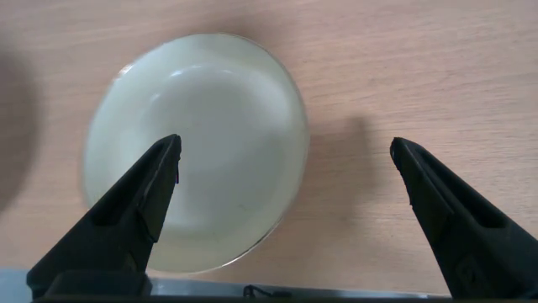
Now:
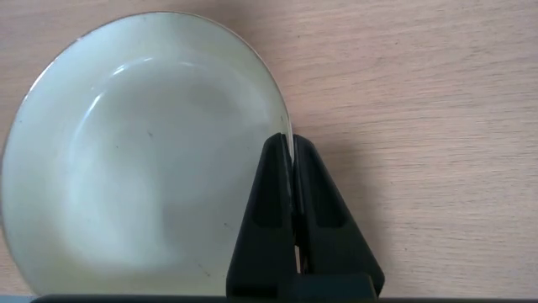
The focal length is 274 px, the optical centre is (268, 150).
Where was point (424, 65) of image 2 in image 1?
[409, 85]
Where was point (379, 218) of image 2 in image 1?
[371, 210]
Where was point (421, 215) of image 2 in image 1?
[405, 207]
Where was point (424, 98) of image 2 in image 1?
[409, 113]
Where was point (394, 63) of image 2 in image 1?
[384, 84]
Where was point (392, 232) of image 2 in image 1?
[381, 221]
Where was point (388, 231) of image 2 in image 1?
[378, 220]
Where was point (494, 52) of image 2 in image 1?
[466, 75]
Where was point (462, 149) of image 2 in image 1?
[439, 154]
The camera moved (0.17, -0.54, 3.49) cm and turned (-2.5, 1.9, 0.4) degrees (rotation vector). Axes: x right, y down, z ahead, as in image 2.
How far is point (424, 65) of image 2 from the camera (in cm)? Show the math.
Match in image 1: (409, 85)
Lens distortion: small
With the camera's turn undone = (409, 85) rotated by (2.5, -1.9, -0.4) degrees = (399, 72)
Shift in x = 399 − 424 = -25 px
Pixels from centre = 399 − 268 = 131 px
Depth = (focal length × move right − pixels from centre × move ahead) / shift = (274 × 0.17 − 131 × 3.49) / (-25) = (46.58 − 457.19) / (-25) = -410.61 / (-25) = 16.4 cm
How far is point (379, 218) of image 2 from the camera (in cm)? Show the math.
Match in image 1: (371, 210)
Lens distortion: small
With the camera's turn undone = (371, 210) rotated by (2.5, -1.9, -0.4) degrees = (360, 196)
Shift in y = 196 − 218 = -22 px
Pixels from centre = 196 − 150 = 46 px
Depth = (focal length × move down − pixels from centre × move ahead) / shift = (274 × (-0.54) − 46 × 3.49) / (-22) = (-147.96 − 160.54) / (-22) = -308.5 / (-22) = 14.0 cm
